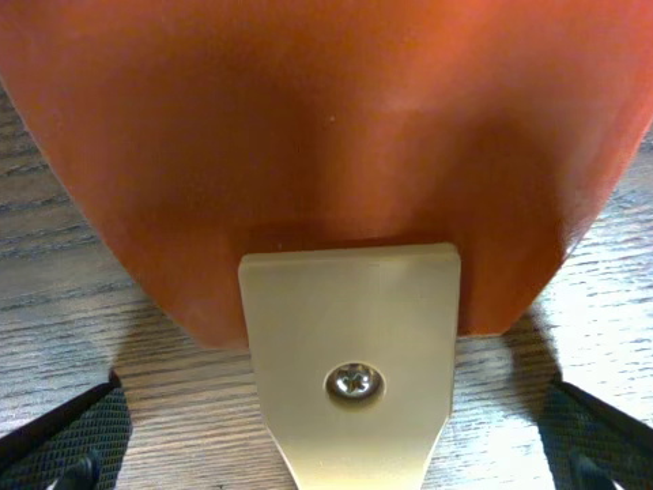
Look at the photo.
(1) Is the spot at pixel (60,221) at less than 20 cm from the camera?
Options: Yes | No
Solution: Yes
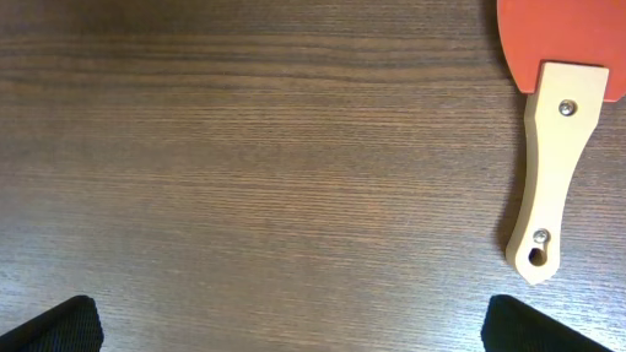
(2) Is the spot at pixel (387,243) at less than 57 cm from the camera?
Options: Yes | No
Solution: Yes
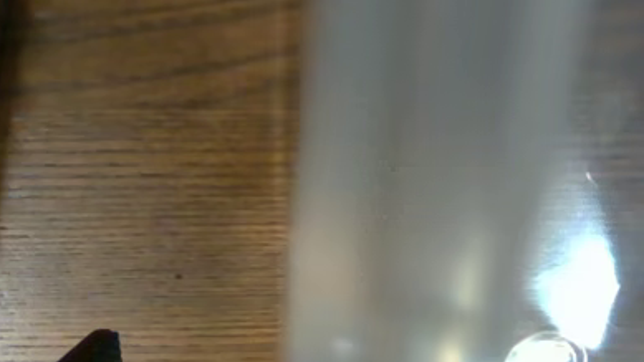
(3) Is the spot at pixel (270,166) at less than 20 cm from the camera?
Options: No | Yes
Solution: Yes
